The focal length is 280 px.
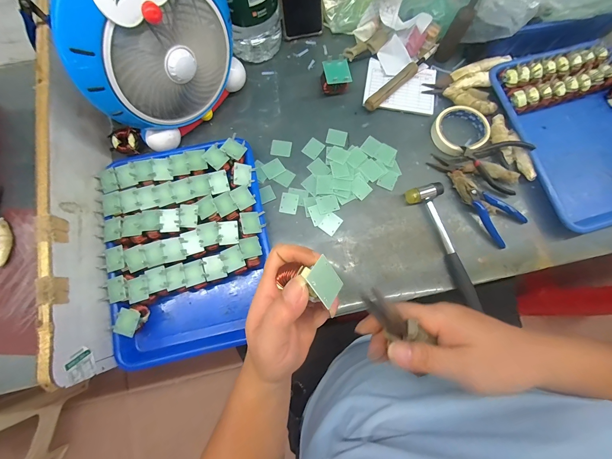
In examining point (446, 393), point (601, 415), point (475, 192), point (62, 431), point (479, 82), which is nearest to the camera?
point (601, 415)

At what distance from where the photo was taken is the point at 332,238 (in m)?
0.465

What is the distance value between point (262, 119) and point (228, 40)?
0.430 feet

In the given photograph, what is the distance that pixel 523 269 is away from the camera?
0.459m

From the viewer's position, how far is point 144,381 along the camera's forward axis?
108.6cm

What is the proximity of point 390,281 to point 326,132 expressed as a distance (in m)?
0.287

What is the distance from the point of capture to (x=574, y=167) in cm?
48.7

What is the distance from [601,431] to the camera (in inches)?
7.72

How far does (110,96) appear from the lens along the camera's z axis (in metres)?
0.357

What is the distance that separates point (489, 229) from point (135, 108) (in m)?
0.576

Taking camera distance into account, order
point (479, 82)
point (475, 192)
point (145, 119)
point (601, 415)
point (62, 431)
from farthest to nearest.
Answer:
point (62, 431)
point (479, 82)
point (475, 192)
point (145, 119)
point (601, 415)

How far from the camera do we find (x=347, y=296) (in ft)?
1.471

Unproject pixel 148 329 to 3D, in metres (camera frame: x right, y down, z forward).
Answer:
(-0.244, 0.154, 0.427)

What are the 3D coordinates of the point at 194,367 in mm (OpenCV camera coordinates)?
(-449, 555, 1113)

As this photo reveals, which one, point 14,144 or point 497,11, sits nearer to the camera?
point 497,11

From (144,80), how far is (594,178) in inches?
29.02

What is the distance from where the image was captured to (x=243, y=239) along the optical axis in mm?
424

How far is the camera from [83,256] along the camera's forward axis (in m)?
0.385

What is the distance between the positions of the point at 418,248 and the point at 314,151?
24.7 cm

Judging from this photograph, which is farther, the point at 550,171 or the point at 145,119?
the point at 550,171

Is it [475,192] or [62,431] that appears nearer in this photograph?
[475,192]

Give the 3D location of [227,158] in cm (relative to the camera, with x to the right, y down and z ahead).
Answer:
(-13.0, -11.7, 46.0)

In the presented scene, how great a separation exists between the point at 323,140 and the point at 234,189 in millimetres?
189
